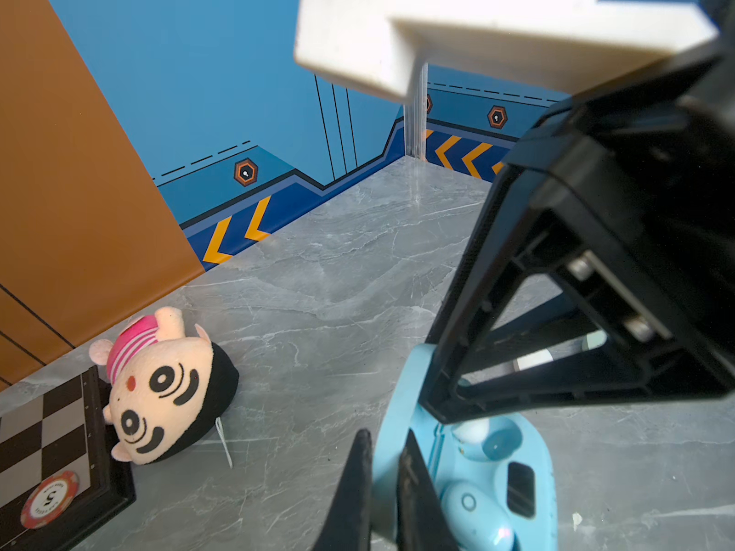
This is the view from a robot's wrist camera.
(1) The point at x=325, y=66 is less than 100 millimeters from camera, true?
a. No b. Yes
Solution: b
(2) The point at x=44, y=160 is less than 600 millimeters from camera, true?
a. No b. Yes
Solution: b
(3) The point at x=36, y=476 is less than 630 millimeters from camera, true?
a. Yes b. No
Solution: a
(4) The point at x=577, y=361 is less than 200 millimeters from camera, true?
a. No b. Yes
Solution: b
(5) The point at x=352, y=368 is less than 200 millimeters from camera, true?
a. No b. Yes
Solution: a
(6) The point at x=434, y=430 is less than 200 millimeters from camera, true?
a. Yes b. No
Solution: a
